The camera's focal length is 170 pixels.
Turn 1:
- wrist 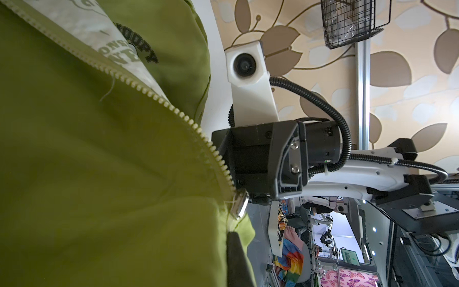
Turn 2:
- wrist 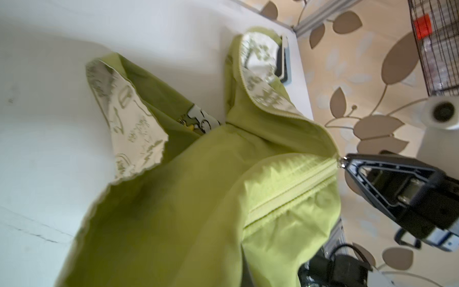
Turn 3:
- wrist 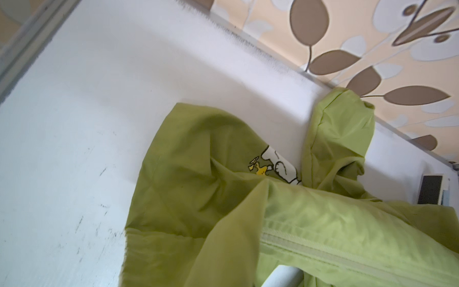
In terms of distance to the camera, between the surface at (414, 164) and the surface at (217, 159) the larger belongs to the surface at (414, 164).
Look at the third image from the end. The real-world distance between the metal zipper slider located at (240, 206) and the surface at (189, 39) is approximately 22.7 cm.
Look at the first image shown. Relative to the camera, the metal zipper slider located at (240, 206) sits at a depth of 11.1 cm.
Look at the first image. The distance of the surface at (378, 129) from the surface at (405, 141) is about 37.2 cm.
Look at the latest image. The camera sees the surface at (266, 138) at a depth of 36.0 cm.
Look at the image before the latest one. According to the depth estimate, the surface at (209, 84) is 39.5 cm from the camera.
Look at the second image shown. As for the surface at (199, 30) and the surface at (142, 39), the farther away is the surface at (199, 30).
